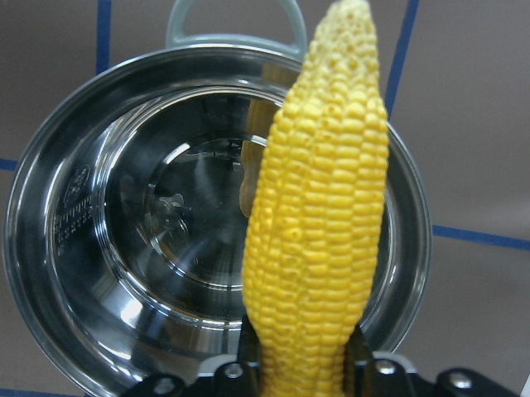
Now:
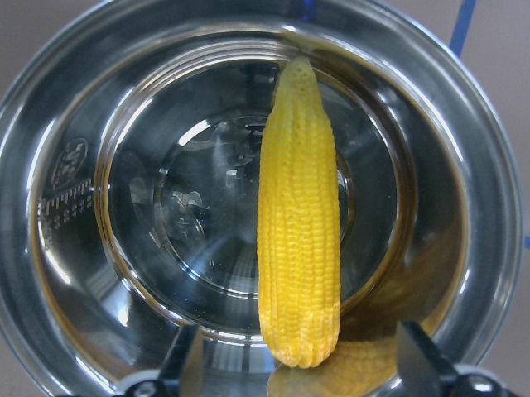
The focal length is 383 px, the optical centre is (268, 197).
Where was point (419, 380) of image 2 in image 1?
on the gripper
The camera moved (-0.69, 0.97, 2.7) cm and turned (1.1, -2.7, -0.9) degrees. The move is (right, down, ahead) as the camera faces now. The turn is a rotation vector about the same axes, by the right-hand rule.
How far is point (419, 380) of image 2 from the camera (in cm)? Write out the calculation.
Match in image 1: it moves with the camera, so can't triangulate
Estimated depth ≈ 12.8 cm
